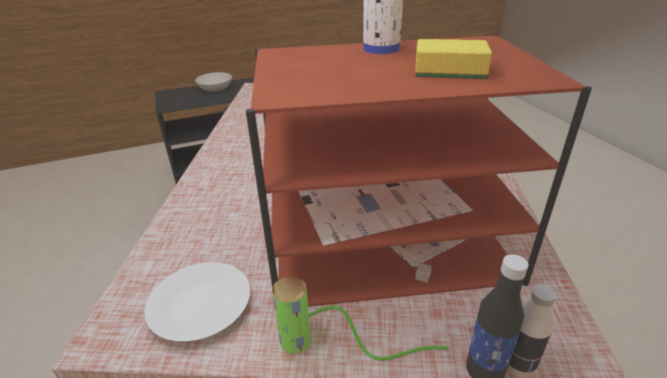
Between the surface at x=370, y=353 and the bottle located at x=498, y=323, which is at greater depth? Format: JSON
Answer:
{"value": "surface at x=370, y=353"}
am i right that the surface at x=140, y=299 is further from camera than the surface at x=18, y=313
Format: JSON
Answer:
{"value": false}
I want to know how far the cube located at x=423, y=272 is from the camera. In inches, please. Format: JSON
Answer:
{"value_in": 32.3}
